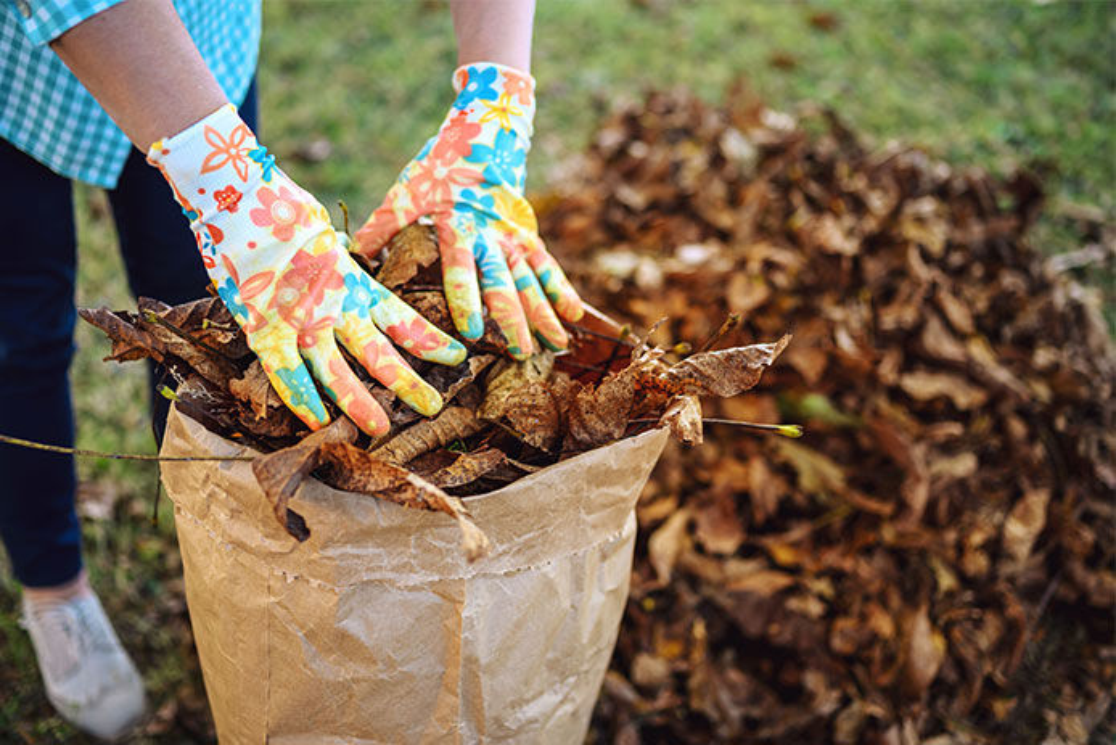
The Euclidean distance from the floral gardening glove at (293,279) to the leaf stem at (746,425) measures 30 cm.
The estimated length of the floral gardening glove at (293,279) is 23 cm.
